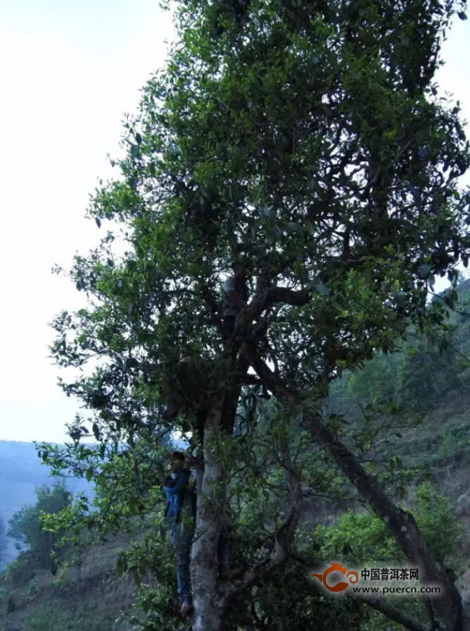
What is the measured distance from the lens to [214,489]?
15.9 ft

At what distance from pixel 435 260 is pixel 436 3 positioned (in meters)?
3.17

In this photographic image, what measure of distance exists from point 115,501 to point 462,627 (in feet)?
11.6

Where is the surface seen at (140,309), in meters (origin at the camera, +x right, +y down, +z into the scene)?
(-0.94, -0.06, 5.35)

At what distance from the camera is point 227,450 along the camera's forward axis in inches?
189

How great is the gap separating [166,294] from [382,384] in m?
27.9

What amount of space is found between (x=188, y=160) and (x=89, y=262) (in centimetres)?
180

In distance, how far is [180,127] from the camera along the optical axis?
5871 mm

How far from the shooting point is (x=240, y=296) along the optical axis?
6375mm

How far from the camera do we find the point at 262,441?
4.94 meters

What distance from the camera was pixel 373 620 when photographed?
371 inches

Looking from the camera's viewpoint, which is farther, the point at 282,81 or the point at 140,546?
the point at 140,546

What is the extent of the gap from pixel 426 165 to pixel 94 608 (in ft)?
105

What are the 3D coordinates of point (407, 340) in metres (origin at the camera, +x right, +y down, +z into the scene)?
(1.50, 0.22, 4.67)

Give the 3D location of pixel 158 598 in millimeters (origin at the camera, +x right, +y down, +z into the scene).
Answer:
(-877, 3246, 6172)

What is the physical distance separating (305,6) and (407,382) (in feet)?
101

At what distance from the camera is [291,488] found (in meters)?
4.95

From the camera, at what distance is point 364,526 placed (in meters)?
15.3

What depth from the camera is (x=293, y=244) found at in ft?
16.6
